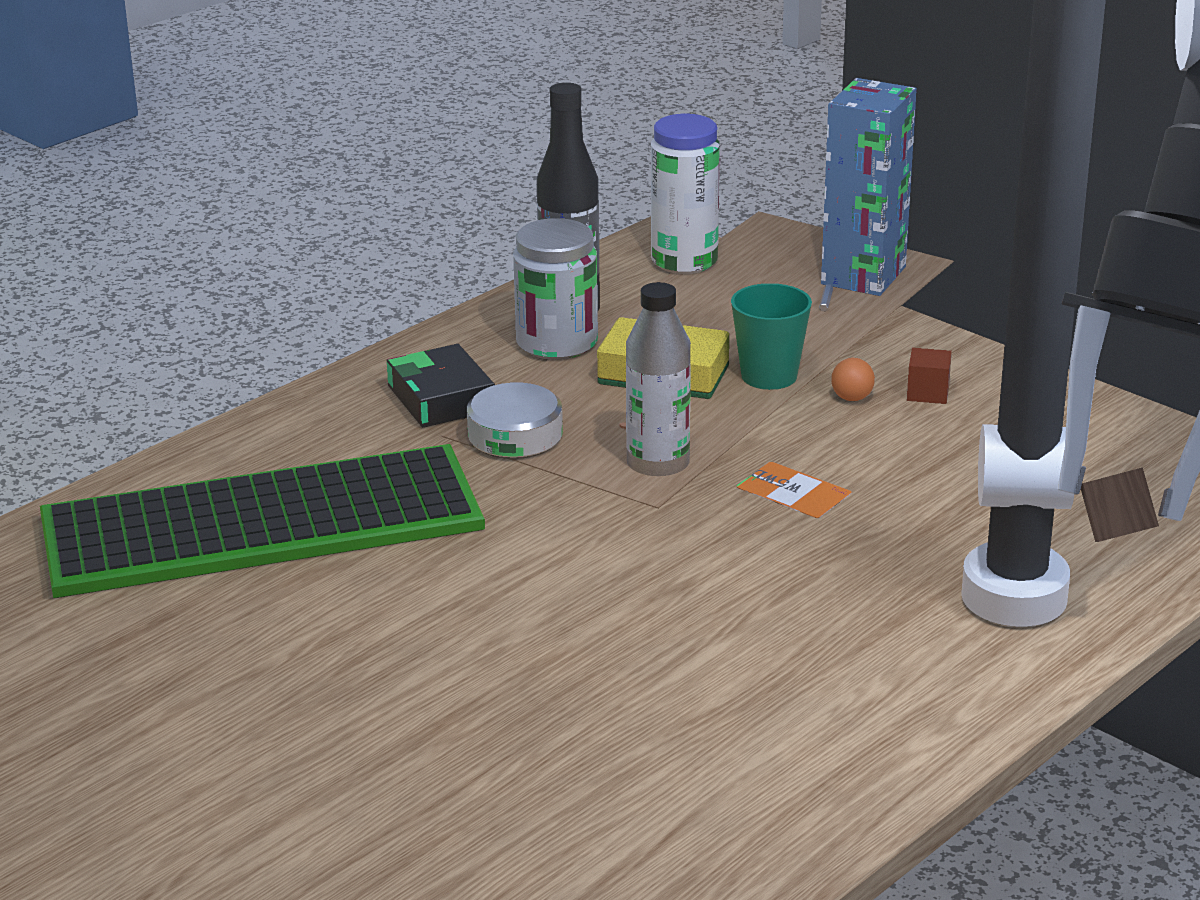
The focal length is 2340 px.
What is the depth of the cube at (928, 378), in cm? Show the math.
Physical size ≈ 4.9 cm
Edge pixels: (926, 402), (931, 349)
Apparent size = √((931 − 926)² + (402 − 349)²) = 53 px
Distance = focal length × physical size ÷ apparent size = 2340 × 4.9 ÷ 53 = 216.3 cm
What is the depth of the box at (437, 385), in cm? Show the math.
Physical size ≈ 8.5 cm
Edge pixels: (396, 395), (486, 375)
Apparent size = √((486 − 396)² + (395 − 375)²) = 92 px
Distance = focal length × physical size ÷ apparent size = 2340 × 8.5 ÷ 92 = 216.2 cm
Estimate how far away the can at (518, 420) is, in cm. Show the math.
Physical size ≈ 8.3 cm
Edge pixels: (467, 420), (561, 420)
Apparent size = 561 − 467 = 94 px
Distance = focal length × physical size ÷ apparent size = 2340 × 8.3 ÷ 94 = 206.6 cm
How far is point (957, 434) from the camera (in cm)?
210.5
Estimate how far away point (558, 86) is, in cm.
222.0
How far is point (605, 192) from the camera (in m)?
4.188
